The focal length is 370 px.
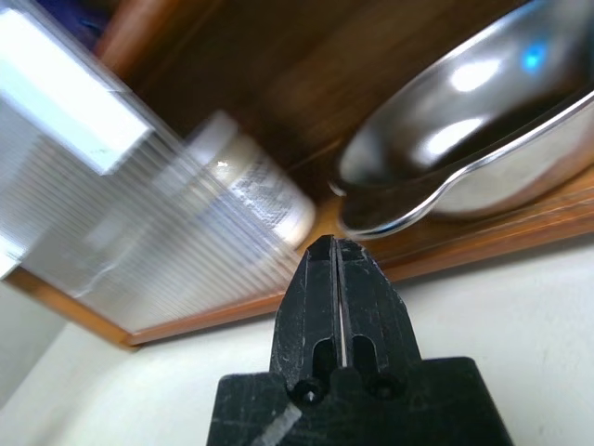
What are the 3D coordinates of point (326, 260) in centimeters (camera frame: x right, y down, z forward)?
(0.9, 1.0, 9.5)

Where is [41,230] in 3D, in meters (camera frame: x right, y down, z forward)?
(-0.171, 0.005, 0.247)

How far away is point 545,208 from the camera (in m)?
0.138

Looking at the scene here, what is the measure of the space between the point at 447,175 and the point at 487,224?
0.119 ft

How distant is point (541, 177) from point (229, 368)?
0.195 metres

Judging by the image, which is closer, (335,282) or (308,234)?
(335,282)

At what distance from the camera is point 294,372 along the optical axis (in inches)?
2.59

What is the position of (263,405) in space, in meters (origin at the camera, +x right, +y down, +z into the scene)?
(-0.005, 0.028, 0.056)

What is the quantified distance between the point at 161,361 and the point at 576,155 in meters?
0.297

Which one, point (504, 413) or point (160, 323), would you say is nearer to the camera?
point (504, 413)

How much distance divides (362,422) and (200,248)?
0.182 metres

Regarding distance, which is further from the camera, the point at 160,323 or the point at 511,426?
the point at 160,323

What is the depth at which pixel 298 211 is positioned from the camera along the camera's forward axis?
230mm

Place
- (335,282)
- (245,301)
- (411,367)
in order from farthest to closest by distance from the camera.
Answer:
(245,301) > (335,282) > (411,367)

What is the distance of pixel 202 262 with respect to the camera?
23.2 centimetres

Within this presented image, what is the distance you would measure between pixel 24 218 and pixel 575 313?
30.0 centimetres

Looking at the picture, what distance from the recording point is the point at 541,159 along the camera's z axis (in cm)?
12.1

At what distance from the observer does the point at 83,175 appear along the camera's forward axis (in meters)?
0.194

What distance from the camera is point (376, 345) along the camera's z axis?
6.8 cm

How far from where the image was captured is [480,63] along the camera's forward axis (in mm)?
200

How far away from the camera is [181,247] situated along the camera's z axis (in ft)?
0.739

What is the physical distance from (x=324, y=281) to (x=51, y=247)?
0.819 ft

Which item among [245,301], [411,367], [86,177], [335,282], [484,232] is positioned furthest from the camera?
[245,301]
